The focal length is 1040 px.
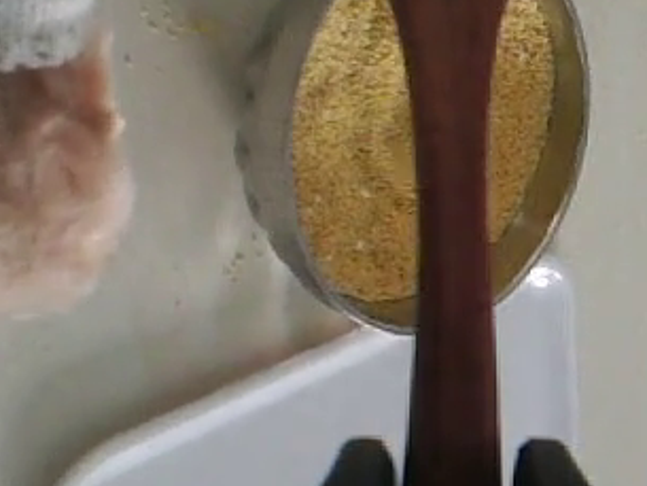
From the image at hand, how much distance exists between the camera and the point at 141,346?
0.366 metres

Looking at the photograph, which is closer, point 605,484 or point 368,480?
point 368,480

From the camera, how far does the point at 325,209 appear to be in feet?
1.135

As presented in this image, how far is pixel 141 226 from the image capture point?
0.356m

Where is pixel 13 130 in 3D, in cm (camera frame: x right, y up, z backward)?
(-4.6, 1.7, -16.7)

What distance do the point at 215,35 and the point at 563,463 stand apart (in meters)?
0.274

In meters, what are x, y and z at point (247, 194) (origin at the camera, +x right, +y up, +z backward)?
(-0.024, 0.016, -0.343)

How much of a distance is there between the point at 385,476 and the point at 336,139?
245 millimetres

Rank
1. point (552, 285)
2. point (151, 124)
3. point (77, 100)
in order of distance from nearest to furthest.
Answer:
1. point (77, 100)
2. point (151, 124)
3. point (552, 285)

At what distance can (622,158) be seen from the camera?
1.656 feet

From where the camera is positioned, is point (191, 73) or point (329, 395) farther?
point (329, 395)

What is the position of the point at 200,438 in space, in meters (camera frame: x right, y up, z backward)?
(-0.044, -0.070, -0.387)

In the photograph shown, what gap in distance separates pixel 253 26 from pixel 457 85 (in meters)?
0.269

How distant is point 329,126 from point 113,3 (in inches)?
2.97

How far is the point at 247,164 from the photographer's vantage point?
1.085 ft

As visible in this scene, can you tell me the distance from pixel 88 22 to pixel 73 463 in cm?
21.5

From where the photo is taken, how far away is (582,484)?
0.102 m

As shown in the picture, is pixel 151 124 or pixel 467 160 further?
pixel 151 124

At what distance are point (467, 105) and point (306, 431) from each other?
1.059ft

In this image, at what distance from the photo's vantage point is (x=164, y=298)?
367 mm

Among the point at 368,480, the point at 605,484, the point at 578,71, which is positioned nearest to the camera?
the point at 368,480

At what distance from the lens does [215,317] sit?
0.381m

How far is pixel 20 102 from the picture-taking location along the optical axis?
16.8 centimetres
